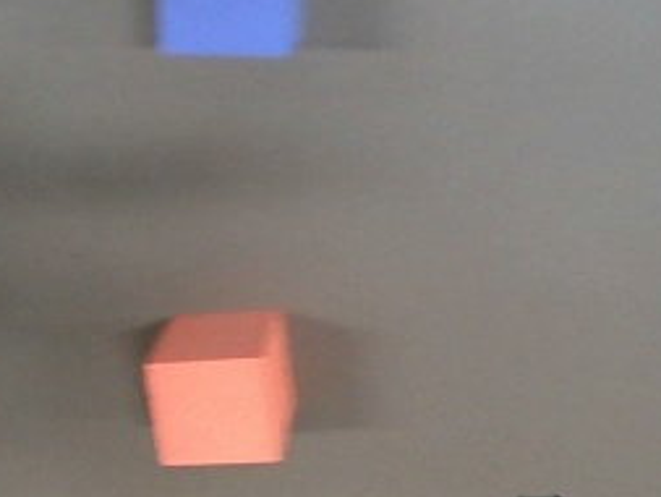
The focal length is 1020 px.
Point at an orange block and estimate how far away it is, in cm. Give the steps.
Location: (218, 367)
Edge pixels: (216, 316), (223, 465)
Apparent size = √((223 - 216)² + (465 - 316)²) = 149 px
Actual size ≈ 7.9 cm
Distance from the camera = focal length · actual size / apparent size = 1020 · 7.9 / 149 = 54.1 cm
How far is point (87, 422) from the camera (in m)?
0.602
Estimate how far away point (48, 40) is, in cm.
53.5
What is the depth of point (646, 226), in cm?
52.3
